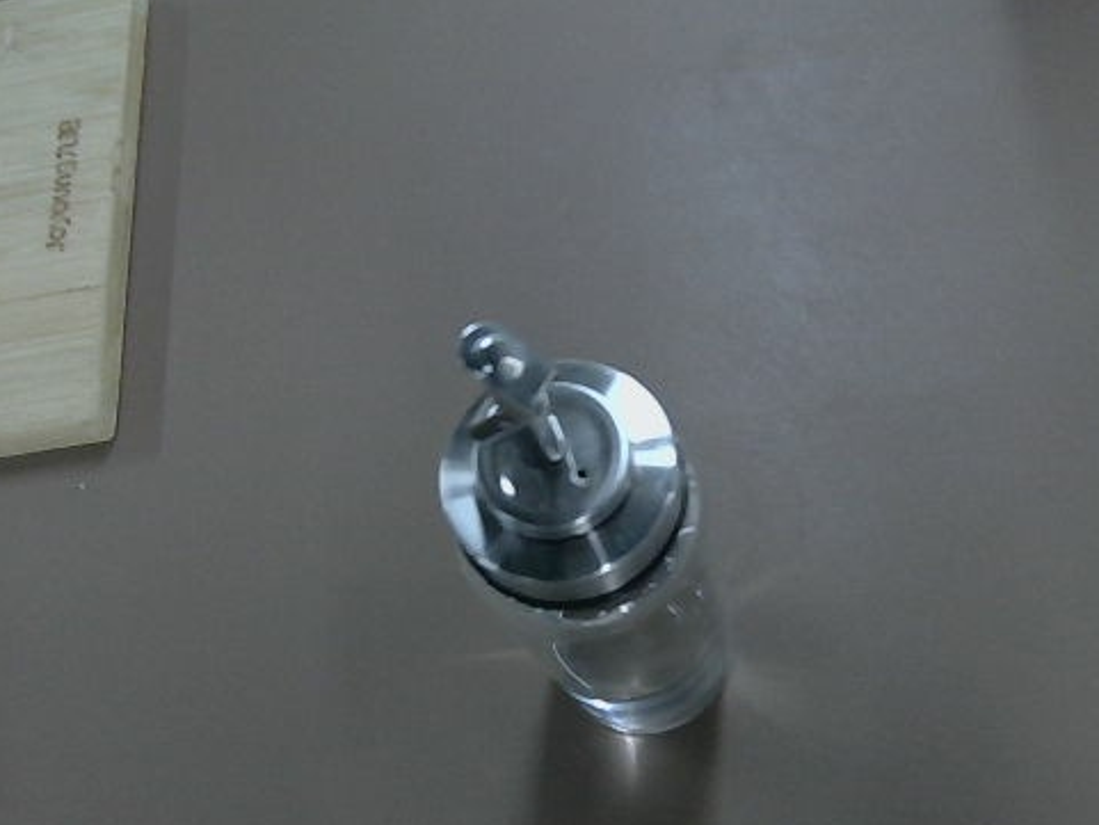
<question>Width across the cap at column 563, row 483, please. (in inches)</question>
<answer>Probably around 2.1 in.</answer>
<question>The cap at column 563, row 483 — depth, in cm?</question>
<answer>It's about 22.4 cm away.</answer>
